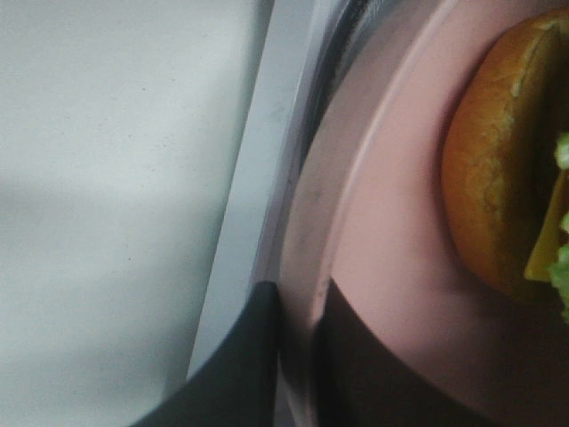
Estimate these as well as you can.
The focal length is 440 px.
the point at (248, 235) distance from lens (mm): 174
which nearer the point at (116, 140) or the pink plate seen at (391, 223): pink plate seen at (391, 223)
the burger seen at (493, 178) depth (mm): 139
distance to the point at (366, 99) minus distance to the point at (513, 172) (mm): -48
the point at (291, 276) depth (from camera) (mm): 101
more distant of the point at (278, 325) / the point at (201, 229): point at (201, 229)
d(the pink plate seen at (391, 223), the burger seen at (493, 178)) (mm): 34
